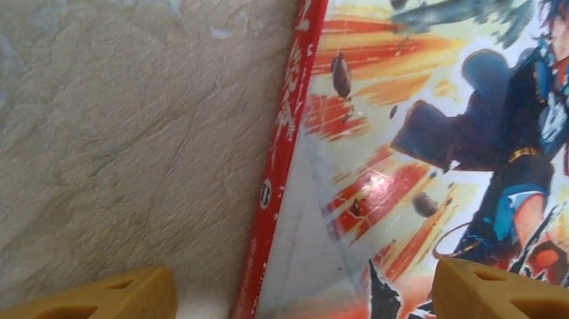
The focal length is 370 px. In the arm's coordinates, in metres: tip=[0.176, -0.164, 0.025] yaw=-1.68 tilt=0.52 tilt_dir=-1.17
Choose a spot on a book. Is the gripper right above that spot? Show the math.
Book: at (436, 128)
Where the gripper would land: (299, 277)
Offset right in the picture ≈ 0.040 m
Offset up in the picture ≈ 0.037 m
Picture right, in the arm's axes = (cos(yaw), sin(yaw)) = (cos(-1.68), sin(-1.68)) = (-0.109, -0.994)
Picture up, in the arm's axes = (-sin(yaw), cos(yaw)) = (0.994, -0.109)
Move = offset right × picture right + offset up × picture up = 0.040 × (-0.109, -0.994) + 0.037 × (0.994, -0.109) = (0.032, -0.044) m
Goal = tip + move = (0.176, -0.164) + (0.032, -0.044) = (0.208, -0.208) m
Distance to move = √(0.032² + (-0.044)²) = 0.054 m
Lined up (within 0.02 m)? 0.054 ≥ 0.02, so no
